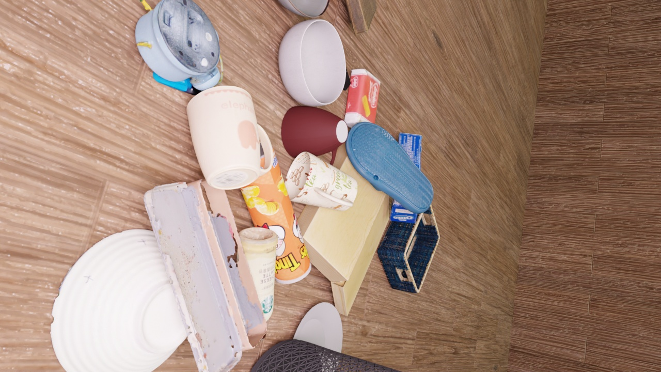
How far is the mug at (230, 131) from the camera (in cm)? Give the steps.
Edges: (215, 87), (237, 188)
True span: about 12.9 cm
Span in the image = sqrt((237 - 215)^2 + (188 - 87)^2) = 103 px
Focal length: about 470 px
Distance = focal length * true span / span in the image = 470 * 12.9 / 103 = 58.9 cm
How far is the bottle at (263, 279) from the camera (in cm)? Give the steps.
Edges: (243, 229), (268, 319)
True span: about 13.3 cm
Span in the image = sqrt((268 - 243)^2 + (319 - 229)^2) = 93 px
Distance = focal length * true span / span in the image = 470 * 13.3 / 93 = 67.2 cm
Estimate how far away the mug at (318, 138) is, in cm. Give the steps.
Edges: (281, 126), (347, 137)
True span: about 10.9 cm
Span in the image = sqrt((347 - 281)^2 + (137 - 126)^2) = 67 px
Distance = focal length * true span / span in the image = 470 * 10.9 / 67 = 76.5 cm
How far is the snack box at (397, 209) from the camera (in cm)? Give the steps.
Edges: (412, 133), (403, 222)
True span: about 19.5 cm
Span in the image = sqrt((412 - 403)^2 + (222 - 133)^2) = 89 px
Distance = focal length * true span / span in the image = 470 * 19.5 / 89 = 103.0 cm
